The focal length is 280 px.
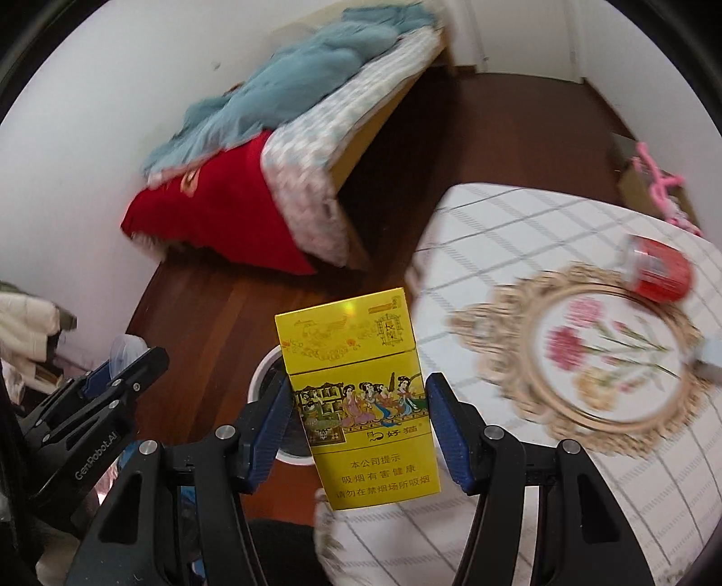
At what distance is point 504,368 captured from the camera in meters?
0.243

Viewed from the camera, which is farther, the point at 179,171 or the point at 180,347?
the point at 180,347

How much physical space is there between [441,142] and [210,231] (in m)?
1.118

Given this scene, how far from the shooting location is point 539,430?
202mm

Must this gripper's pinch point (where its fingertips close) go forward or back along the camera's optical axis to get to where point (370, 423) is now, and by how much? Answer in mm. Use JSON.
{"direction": "back", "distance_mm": 22}

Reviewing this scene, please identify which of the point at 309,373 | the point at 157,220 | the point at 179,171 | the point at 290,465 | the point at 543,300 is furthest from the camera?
the point at 157,220

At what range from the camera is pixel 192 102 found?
133.7cm

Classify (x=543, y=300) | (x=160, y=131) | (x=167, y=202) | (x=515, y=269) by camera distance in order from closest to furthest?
(x=543, y=300) < (x=515, y=269) < (x=167, y=202) < (x=160, y=131)

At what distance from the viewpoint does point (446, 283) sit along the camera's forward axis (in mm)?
310

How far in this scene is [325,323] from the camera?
116mm

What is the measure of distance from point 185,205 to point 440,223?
92.1cm

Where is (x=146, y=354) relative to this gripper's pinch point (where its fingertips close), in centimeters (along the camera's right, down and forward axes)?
(-13.8, -0.5, 1.0)

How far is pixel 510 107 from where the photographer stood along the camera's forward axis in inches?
45.49

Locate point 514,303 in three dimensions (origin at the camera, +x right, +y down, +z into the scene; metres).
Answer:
(0.168, -0.003, 0.269)

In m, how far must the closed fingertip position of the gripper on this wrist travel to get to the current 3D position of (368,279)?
0.789

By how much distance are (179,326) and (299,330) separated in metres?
1.403

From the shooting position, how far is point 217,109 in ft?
3.596

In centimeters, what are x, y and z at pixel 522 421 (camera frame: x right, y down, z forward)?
(15.3, 10.8, 21.3)

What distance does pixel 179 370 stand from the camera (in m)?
1.055

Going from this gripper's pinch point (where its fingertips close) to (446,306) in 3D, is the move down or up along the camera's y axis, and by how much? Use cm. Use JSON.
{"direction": "up", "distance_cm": 3.6}

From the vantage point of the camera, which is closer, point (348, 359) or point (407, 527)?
point (348, 359)

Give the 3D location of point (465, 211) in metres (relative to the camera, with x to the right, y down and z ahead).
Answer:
(0.147, -0.130, 0.349)

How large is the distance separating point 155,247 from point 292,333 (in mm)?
1856

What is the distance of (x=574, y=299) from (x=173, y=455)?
34.8cm

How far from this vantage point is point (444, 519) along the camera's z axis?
0.193 m

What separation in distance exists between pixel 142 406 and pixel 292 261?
1.157m
